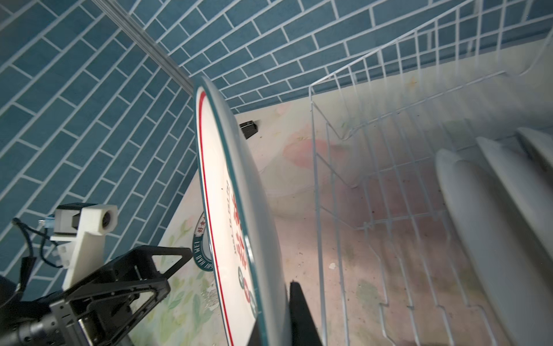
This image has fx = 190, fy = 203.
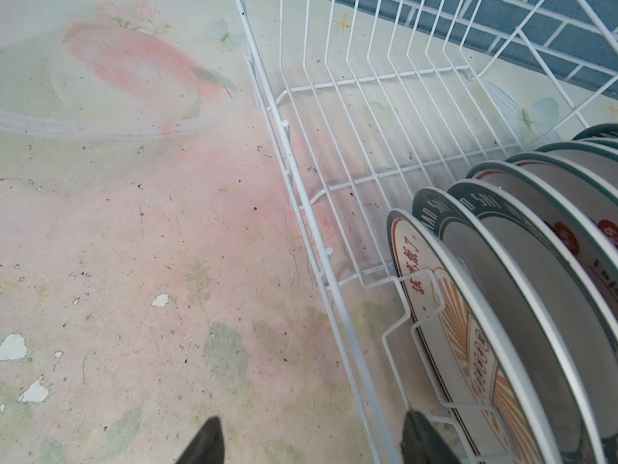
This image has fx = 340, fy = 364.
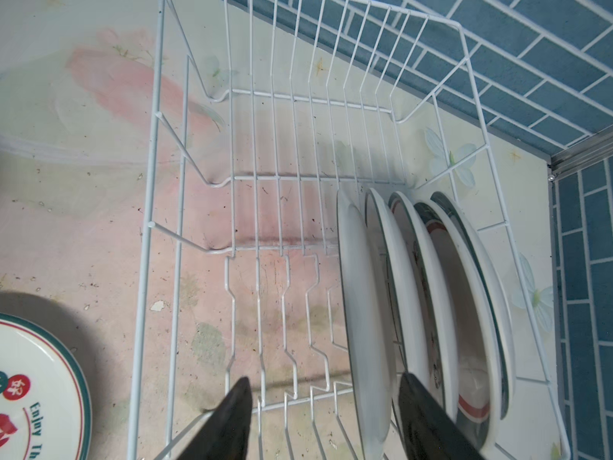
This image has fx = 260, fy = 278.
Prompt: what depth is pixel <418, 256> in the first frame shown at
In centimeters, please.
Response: 26.5

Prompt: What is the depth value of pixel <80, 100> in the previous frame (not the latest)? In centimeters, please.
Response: 32.7

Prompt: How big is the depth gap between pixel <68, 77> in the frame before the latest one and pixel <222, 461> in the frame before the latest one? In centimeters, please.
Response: 24.1

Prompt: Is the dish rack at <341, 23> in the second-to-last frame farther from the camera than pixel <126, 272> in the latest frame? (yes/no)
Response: yes

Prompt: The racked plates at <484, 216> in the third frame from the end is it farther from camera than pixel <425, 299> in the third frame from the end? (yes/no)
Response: no

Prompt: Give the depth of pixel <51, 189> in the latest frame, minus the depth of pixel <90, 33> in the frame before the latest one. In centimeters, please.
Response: -7.8

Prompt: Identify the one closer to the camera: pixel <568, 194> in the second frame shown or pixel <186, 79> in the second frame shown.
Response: pixel <568, 194> in the second frame shown

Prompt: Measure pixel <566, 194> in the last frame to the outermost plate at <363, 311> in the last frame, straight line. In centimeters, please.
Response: 62.3

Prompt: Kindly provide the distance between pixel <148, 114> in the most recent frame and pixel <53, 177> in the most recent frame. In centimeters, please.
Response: 11.4

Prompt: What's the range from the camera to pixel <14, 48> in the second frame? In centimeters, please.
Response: 33.8

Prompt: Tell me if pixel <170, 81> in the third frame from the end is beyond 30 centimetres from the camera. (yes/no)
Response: yes

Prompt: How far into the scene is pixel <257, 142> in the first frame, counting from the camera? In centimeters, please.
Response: 59.3

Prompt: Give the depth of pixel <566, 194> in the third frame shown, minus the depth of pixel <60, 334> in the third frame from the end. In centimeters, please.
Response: 30.1

